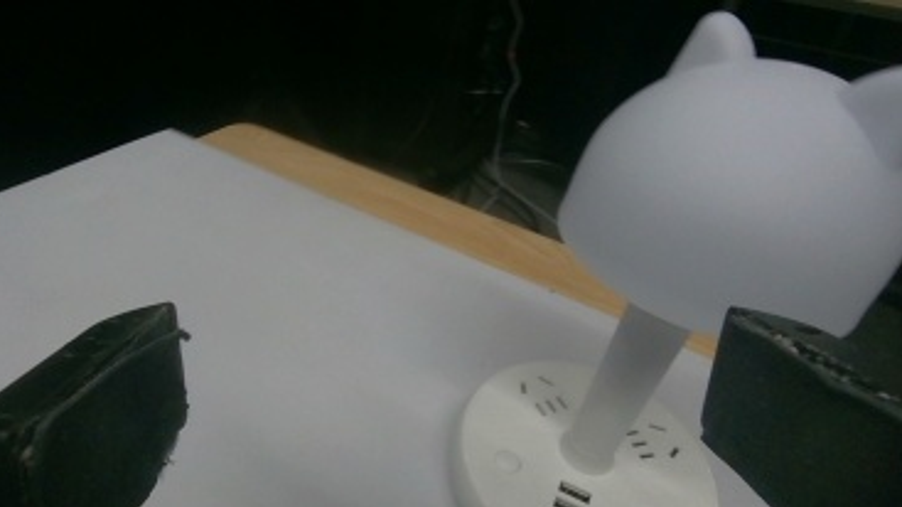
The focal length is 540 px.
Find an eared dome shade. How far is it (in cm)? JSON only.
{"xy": [738, 203], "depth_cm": 12.7}
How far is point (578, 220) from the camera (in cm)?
15.9
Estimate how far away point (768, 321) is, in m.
0.078
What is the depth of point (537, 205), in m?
1.775
